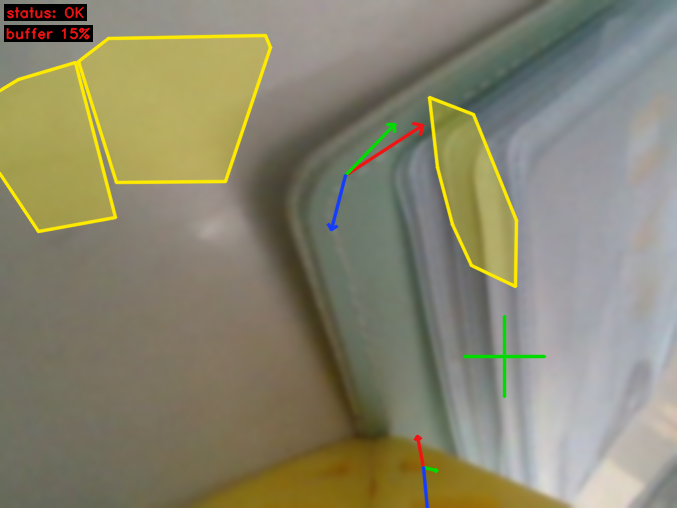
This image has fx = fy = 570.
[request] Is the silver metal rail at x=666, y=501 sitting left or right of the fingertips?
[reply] For the silver metal rail at x=666, y=501, it's right.
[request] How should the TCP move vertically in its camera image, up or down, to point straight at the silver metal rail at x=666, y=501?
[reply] Down, as the camera sees it.
